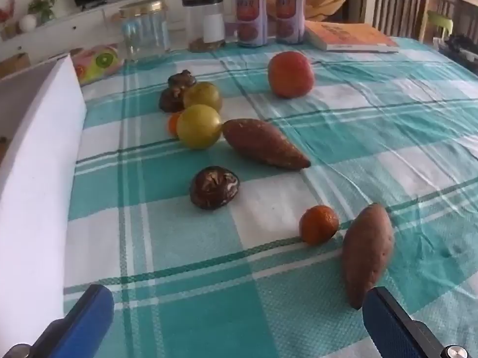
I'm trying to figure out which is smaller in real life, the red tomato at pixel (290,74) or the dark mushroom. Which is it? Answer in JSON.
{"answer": "dark mushroom"}
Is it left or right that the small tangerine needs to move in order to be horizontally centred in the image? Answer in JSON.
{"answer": "left"}
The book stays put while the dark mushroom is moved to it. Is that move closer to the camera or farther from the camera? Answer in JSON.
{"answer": "farther"}
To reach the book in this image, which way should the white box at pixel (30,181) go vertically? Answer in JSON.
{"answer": "up"}
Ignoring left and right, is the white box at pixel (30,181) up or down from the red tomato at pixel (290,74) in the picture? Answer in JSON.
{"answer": "down"}
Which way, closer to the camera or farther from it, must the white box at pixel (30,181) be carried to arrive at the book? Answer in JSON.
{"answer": "farther"}
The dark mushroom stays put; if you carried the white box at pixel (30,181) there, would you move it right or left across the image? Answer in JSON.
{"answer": "right"}
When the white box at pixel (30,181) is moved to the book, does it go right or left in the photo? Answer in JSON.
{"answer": "right"}
